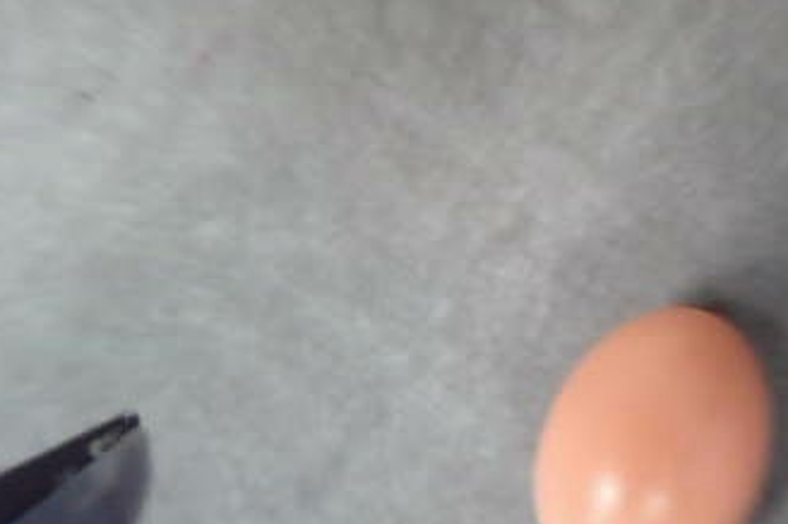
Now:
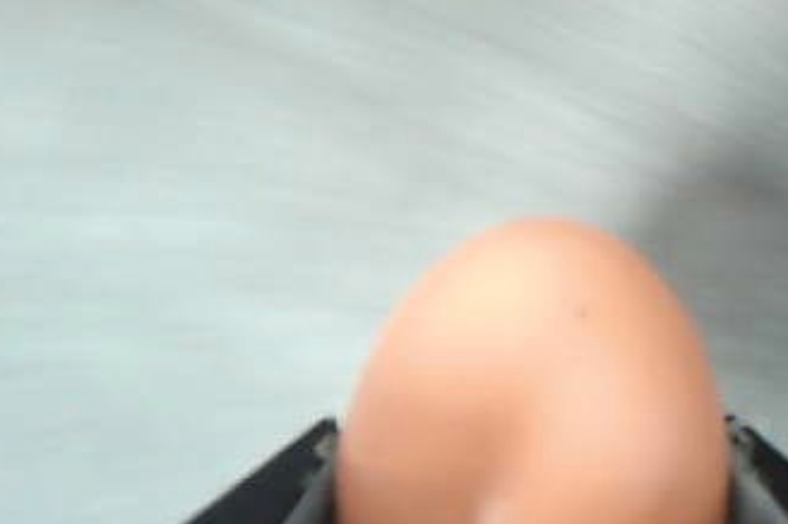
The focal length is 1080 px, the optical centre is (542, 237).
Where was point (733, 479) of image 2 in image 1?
on the gripper
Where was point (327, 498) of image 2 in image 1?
on the gripper
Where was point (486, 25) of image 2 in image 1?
[550, 123]
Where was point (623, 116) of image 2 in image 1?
[642, 207]
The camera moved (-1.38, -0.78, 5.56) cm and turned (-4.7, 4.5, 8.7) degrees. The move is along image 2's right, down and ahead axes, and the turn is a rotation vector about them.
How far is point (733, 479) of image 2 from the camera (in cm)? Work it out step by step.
Match in image 1: it moves with the camera, so can't triangulate
Estimated depth ≈ 11.6 cm
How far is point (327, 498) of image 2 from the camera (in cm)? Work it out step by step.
Match in image 1: it moves with the camera, so can't triangulate
Estimated depth ≈ 11.2 cm
